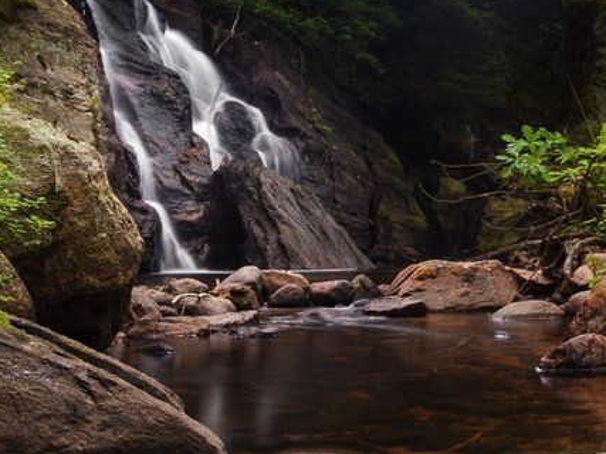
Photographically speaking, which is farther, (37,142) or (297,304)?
(297,304)

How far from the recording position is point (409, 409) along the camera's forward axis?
15.0 feet

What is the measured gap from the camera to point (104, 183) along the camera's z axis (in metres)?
5.54

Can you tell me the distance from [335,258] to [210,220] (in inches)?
99.1

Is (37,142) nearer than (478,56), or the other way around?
(37,142)

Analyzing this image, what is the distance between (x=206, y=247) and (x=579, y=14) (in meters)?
10.2

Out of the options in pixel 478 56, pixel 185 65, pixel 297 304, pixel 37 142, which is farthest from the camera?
pixel 478 56

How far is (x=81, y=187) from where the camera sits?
208 inches

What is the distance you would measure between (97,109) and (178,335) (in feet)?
7.46

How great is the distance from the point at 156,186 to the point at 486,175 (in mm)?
7356

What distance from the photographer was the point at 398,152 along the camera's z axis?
71.1 ft

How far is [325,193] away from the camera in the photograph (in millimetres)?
18295

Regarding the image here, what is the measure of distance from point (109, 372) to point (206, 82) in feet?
48.8

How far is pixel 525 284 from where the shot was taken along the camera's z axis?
10.0 m

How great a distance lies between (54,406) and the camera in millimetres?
3003

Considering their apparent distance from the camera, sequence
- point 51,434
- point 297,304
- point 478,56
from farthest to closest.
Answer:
1. point 478,56
2. point 297,304
3. point 51,434

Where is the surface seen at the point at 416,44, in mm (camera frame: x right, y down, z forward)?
(3123, -4830, 22163)

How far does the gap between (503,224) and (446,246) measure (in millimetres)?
5013

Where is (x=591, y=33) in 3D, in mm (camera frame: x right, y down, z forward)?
(6589, -4443, 18217)

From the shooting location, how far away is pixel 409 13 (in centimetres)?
2225

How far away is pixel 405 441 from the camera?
3890 millimetres

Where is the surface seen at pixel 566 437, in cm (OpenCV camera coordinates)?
(126, 101, 374)
